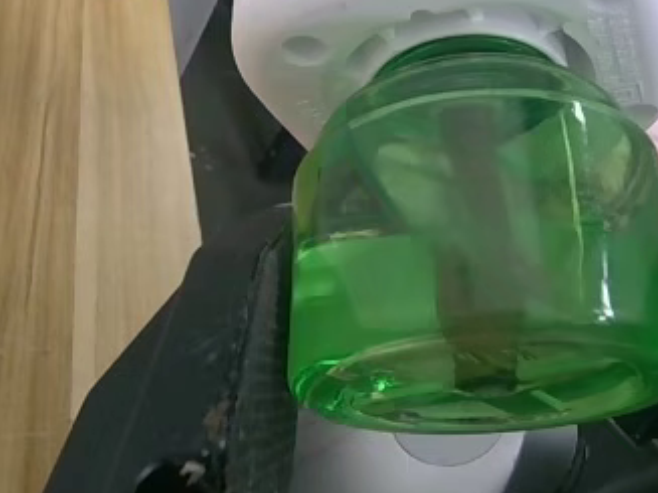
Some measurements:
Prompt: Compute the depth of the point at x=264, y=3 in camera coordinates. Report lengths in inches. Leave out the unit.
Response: 3.3

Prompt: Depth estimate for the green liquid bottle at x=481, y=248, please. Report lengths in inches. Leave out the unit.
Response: 2.7

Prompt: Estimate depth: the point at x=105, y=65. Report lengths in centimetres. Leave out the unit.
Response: 40.2

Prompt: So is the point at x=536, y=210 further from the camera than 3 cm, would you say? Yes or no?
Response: yes

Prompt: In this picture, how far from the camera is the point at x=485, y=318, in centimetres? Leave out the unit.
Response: 6.8

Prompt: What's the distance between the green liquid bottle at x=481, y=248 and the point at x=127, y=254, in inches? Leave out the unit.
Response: 10.1

